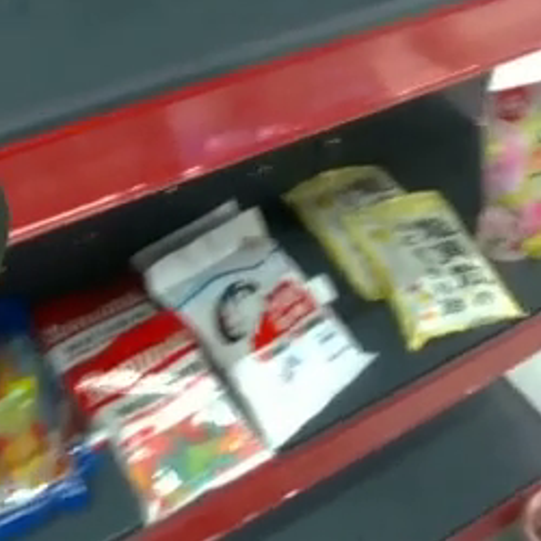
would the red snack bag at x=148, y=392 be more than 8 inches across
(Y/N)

N

